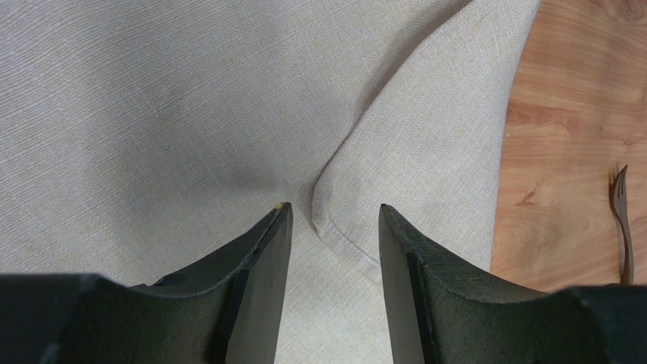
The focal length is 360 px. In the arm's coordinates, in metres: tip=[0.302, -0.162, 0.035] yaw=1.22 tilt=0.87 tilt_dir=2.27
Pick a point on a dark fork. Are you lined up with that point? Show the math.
Dark fork: at (623, 225)
Spot straight below the gripper: (308, 201)
Offset right in the image ≈ 0.360 m
Offset up in the image ≈ -0.067 m
Image right, in the arm's axes = (cos(yaw), sin(yaw)) = (cos(1.22), sin(1.22)) = (0.344, 0.939)
Image up, in the arm's axes = (-sin(yaw), cos(yaw)) = (-0.939, 0.344)
Move = offset right · image right + offset up · image up = 0.360 · (0.344, 0.939) + (-0.067) · (-0.939, 0.344) = (0.187, 0.315) m
New position = tip + move = (0.302, -0.162) + (0.187, 0.315) = (0.489, 0.153) m
Distance to move = √(0.187² + 0.315²) = 0.366 m
Lined up (within 0.02 m)? 0.366 ≥ 0.02, so no
